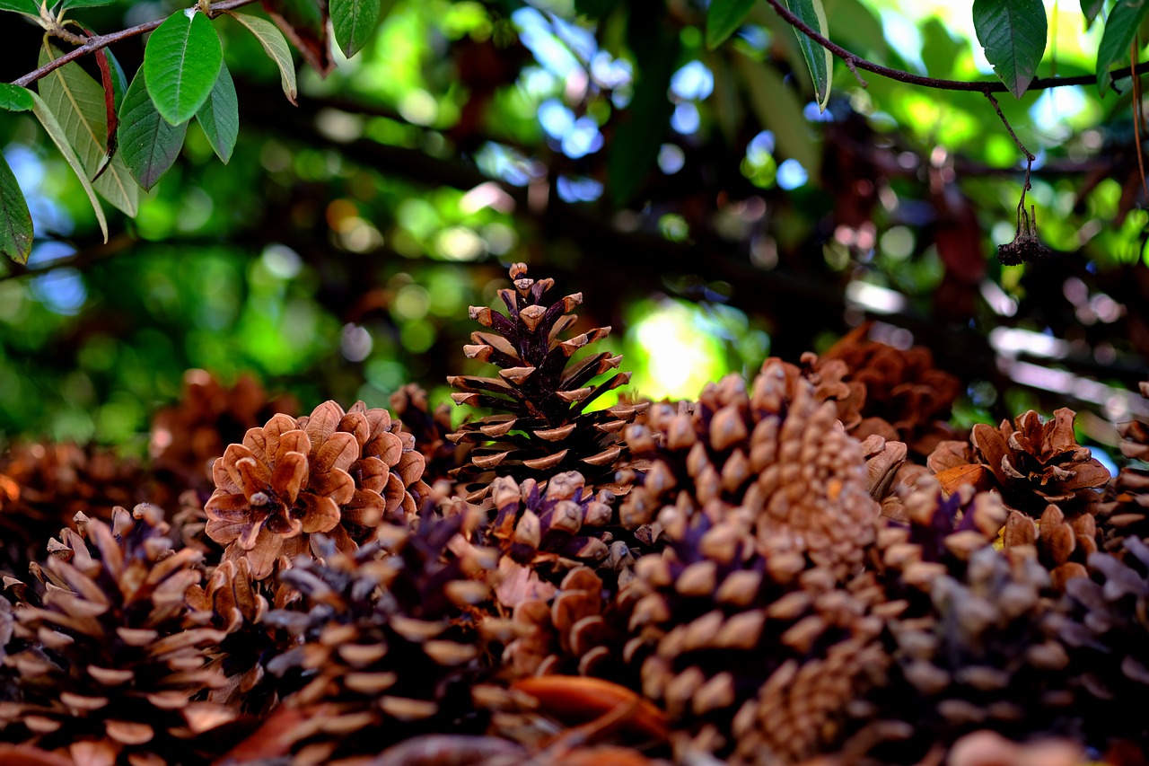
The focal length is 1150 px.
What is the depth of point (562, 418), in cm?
37.0
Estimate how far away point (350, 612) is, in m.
0.30
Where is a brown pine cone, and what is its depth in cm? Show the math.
Pixel: (759, 471)
Opposite edges: (628, 429), (877, 507)
Apparent size = √((877 − 628)² + (507 − 429)²) = 261 px
True size ≈ 6.9 cm
Distance = focal length × true size ÷ apparent size = 1150 × 6.9 ÷ 261 = 30.4 cm
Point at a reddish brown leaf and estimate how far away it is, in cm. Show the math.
Pixel: (592, 701)
Opposite edges: (512, 684), (665, 720)
Apparent size = √((665 − 512)² + (720 − 684)²) = 157 px
True size ≈ 3.9 cm
Distance = focal length × true size ÷ apparent size = 1150 × 3.9 ÷ 157 = 28.6 cm
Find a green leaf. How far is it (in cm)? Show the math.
Pixel: (87, 130)
Opposite edges: (44, 45), (129, 215)
Apparent size = √((129 − 44)² + (215 − 45)²) = 190 px
True size ≈ 6.7 cm
Distance = focal length × true size ÷ apparent size = 1150 × 6.7 ÷ 190 = 40.6 cm
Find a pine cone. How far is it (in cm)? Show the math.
Pixel: (750, 644)
Opposite edges: (638, 561), (852, 725)
Apparent size = √((852 − 638)² + (725 − 561)²) = 270 px
True size ≈ 6.5 cm
Distance = focal length × true size ÷ apparent size = 1150 × 6.5 ÷ 270 = 27.7 cm
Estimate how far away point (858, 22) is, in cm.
59.5
